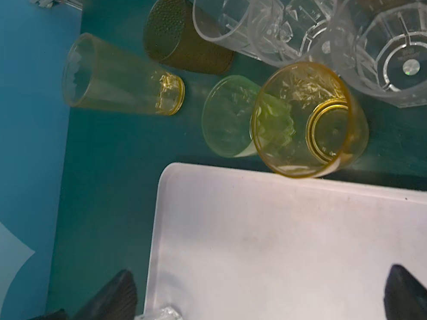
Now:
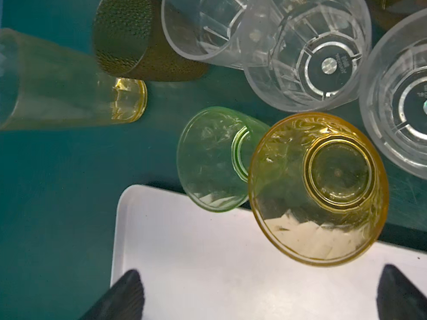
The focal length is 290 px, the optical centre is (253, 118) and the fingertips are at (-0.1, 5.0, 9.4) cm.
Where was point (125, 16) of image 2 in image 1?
[167, 20]
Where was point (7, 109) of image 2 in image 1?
[80, 93]
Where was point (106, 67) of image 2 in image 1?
[152, 57]
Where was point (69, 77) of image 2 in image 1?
[126, 70]
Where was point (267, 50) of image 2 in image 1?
[273, 34]
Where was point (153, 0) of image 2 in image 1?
[187, 4]
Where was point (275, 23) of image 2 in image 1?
[278, 13]
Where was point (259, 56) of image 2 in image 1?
[268, 41]
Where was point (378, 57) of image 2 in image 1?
[344, 15]
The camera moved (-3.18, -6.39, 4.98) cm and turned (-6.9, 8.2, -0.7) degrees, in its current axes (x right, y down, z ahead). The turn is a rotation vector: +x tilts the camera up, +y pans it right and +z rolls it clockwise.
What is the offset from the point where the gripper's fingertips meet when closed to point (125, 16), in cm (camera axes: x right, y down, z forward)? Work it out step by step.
Match in image 1: (167, 20)
Lens distortion: small
With the camera's turn undone = (167, 20) rotated by (6.9, -8.2, 0.7) degrees = (115, -29)
Shift in y = -29 − 16 = -45 px
Pixels from centre = -29 − 118 = -147 px
Depth = (focal length × move down − pixels from centre × move ahead) ÷ shift = (290 × (-6.39) − (-147) × 4.98) ÷ (-45) = (-1853.1 − (-732.06)) ÷ (-45) = -1121.04 ÷ (-45) = 24.9 cm
Right of the camera ≈ -11.0 cm
Down from the camera ≈ -8.1 cm
From the fingertips = (right, down, depth) − fingertips = (-11.0, -8.1, 24.9) − (-0.1, 5.0, 9.4) = (-10.9, -13.1, 15.5) cm
Would closing now pinch that exact spot? no
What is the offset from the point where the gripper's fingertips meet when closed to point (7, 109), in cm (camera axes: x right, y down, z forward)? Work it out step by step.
Match in image 1: (80, 93)
Lens distortion: small
With the camera's turn undone = (80, 93) rotated by (6.9, -8.2, 0.7) degrees = (14, 50)
Shift in y = 50 − 109 = -59 px
Pixels from centre = 50 − 118 = -68 px
Depth = (focal length × move down − pixels from centre × move ahead) ÷ shift = (290 × (-6.39) − (-68) × 4.98) ÷ (-59) = (-1853.1 − (-338.64)) ÷ (-59) = -1514.46 ÷ (-59) = 25.7 cm
Right of the camera ≈ -22.0 cm
Down from the camera ≈ -0.7 cm
From the fingertips = (right, down, depth) − fingertips = (-22.0, -0.7, 25.7) − (-0.1, 5.0, 9.4) = (-21.9, -5.7, 16.3) cm
Would closing now pinch that exact spot? no
